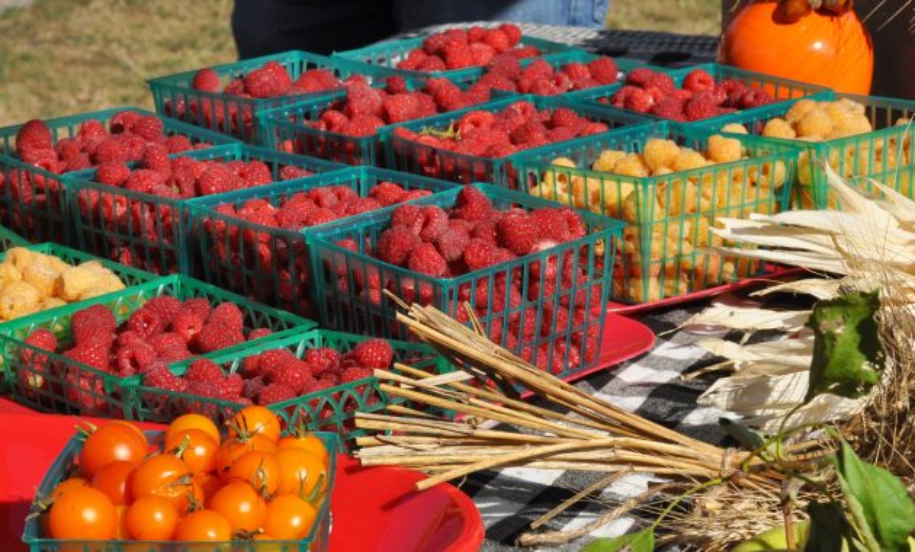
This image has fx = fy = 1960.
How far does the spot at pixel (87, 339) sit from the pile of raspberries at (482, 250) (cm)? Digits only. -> 18.6
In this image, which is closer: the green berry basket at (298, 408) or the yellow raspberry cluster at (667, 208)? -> green berry basket
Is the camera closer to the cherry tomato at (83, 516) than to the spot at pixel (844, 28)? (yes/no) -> Yes.
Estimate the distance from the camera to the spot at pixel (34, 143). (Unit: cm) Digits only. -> 114.1
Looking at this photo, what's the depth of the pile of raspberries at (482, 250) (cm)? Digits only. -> 90.6
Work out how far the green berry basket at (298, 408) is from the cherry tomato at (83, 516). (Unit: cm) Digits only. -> 13.8
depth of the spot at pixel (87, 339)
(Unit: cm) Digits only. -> 89.8
